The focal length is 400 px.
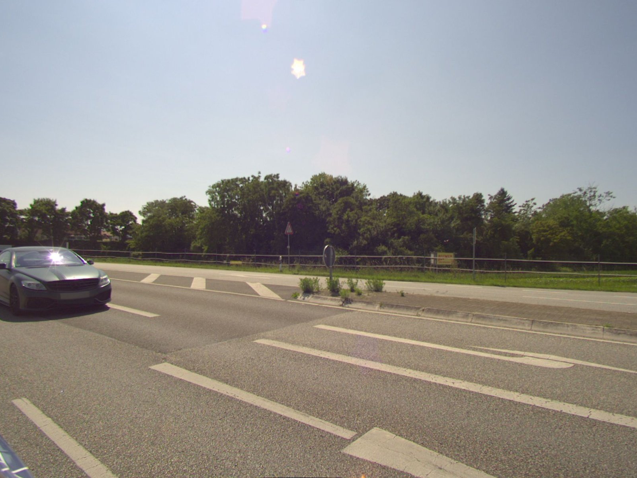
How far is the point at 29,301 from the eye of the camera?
29.0 ft

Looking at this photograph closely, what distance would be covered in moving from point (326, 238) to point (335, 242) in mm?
3526

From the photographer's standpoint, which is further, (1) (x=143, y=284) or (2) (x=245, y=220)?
(2) (x=245, y=220)

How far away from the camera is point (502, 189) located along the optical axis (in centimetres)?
7916

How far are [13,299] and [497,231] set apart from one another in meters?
68.0

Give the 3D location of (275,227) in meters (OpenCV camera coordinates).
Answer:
(-7.36, -1.92, 66.84)

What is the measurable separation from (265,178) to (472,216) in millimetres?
34444

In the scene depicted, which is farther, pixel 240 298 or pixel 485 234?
pixel 485 234

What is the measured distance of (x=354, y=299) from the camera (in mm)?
9566

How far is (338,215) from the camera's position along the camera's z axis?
57.8m

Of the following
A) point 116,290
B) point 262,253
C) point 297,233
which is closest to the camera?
point 116,290

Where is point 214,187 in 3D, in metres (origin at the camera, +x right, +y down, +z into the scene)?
(-18.46, -8.89, 69.48)

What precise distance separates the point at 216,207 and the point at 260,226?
841cm

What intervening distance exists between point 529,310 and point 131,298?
9.59m

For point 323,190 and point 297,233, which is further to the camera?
point 323,190

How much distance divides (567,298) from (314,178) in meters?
65.1

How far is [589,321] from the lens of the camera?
6.84 m

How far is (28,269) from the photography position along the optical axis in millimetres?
9407

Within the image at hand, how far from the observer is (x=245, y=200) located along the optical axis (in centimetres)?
6340

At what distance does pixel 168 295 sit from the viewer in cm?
1149

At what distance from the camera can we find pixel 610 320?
695cm

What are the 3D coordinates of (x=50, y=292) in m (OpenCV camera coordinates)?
(-6.40, 1.25, 9.24)

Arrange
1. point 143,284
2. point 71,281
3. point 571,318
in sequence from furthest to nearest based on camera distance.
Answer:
point 143,284 → point 71,281 → point 571,318
